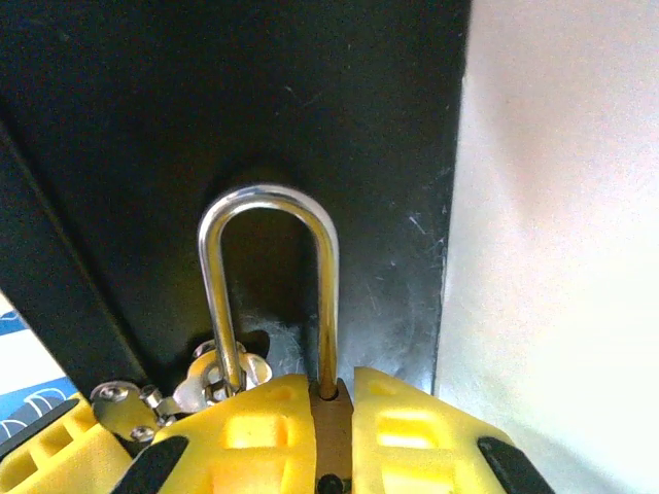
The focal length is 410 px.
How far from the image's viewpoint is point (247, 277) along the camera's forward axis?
84 mm

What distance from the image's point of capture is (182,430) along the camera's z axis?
6.5 centimetres

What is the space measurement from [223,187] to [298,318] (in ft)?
0.118

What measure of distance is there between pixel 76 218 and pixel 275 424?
50mm

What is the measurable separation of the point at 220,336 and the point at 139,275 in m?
0.020

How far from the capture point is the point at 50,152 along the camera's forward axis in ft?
0.203

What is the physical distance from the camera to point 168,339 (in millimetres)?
89

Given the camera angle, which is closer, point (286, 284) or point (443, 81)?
point (443, 81)

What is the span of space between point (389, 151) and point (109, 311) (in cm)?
6.4

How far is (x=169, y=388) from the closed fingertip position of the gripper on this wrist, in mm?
41

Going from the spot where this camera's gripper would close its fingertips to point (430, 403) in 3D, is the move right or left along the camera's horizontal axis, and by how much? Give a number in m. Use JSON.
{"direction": "right", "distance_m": 0.017}

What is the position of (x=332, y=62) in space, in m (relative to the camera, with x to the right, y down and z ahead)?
(0.001, -0.028, 0.061)

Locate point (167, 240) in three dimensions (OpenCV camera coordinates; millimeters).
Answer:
(-30, -1, 75)

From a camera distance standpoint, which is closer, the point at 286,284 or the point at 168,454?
the point at 168,454

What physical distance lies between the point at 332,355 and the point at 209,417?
28 millimetres

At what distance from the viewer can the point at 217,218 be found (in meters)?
0.069

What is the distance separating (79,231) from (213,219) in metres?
0.024

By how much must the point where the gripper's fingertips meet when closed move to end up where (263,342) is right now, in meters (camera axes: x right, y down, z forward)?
(-0.016, -0.011, 0.000)

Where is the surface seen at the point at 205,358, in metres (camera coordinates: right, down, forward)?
(-0.027, 0.025, 0.090)

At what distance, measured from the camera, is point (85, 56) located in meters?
0.055

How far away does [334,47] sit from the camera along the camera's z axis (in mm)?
60

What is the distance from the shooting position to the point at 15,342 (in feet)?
2.489

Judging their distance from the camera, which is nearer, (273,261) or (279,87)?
(279,87)

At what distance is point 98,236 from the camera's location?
7.1cm
